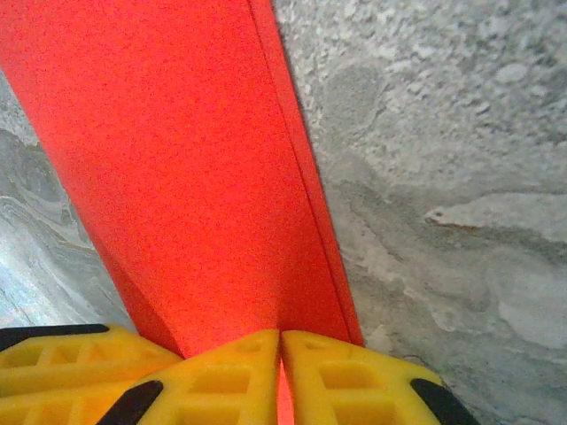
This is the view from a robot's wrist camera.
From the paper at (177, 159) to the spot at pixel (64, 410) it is eight centimetres.
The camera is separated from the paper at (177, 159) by nine centimetres.
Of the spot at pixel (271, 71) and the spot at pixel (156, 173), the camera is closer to the spot at pixel (271, 71).
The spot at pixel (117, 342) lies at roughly thirteen centimetres from the camera.
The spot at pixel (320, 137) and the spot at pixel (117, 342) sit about eleven centimetres from each other.
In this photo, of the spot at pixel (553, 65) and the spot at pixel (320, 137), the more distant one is the spot at pixel (320, 137).
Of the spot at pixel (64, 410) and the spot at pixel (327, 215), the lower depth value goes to the spot at pixel (327, 215).
